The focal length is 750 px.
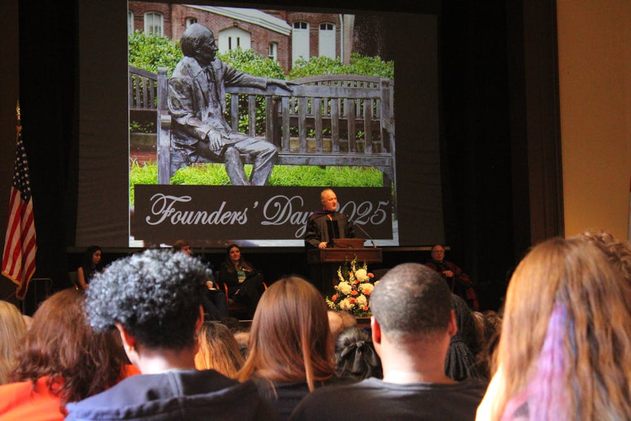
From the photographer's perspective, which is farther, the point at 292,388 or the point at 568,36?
the point at 568,36

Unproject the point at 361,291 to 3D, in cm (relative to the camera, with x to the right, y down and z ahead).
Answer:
(41, 71, 654)

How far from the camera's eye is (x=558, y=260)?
1304 mm

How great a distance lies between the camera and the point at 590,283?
129 cm

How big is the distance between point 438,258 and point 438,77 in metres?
2.67

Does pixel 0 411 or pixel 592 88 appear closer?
pixel 0 411

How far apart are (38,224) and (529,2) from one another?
6691 millimetres

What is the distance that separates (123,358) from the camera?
1940 millimetres

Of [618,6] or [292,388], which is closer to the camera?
[292,388]

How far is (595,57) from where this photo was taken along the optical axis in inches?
344

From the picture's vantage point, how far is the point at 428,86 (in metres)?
10.4

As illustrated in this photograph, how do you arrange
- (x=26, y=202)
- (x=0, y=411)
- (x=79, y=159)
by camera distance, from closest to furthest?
(x=0, y=411) → (x=26, y=202) → (x=79, y=159)

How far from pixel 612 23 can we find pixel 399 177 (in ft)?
10.6

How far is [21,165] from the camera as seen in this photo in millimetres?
7707

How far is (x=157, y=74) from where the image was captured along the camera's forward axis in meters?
9.53

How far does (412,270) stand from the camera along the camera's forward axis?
1.75 m

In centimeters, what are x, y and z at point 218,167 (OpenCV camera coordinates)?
(-126, -56, 966)

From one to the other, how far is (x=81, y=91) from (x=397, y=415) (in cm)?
865

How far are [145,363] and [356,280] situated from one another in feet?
16.9

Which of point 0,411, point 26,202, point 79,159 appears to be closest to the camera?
point 0,411

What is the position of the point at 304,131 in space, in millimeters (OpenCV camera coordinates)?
(-149, -1061, 10023)

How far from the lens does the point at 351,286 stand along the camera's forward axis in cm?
660

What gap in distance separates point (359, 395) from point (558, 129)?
774cm
